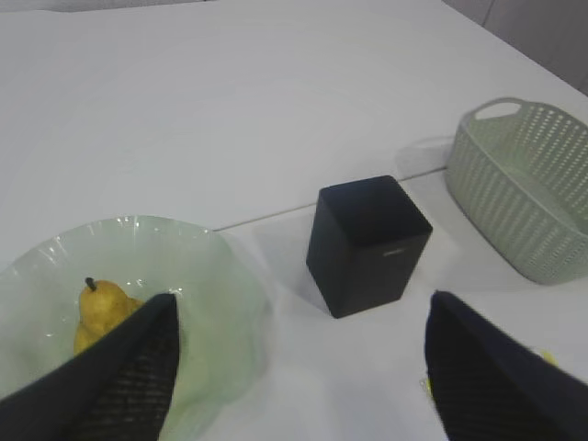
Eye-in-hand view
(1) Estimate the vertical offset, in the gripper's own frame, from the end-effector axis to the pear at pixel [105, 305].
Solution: It's 10.4 cm down.
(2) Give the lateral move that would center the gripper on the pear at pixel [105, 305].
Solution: Probably 13.4 cm to the left.
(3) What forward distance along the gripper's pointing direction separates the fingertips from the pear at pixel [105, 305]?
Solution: 16.6 cm ahead.
